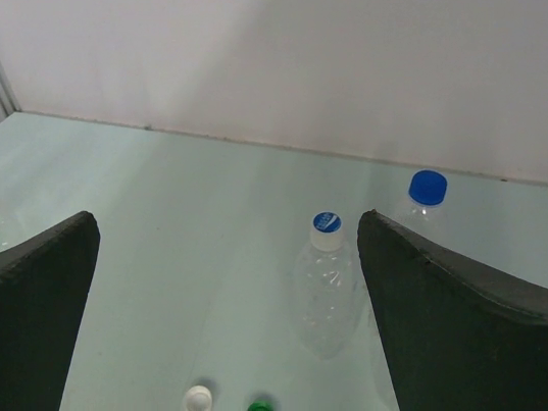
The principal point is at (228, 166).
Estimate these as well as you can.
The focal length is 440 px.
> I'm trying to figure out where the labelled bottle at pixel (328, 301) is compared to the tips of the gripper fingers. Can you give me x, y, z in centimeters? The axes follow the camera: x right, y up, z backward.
(9.8, -11.3, -27.8)
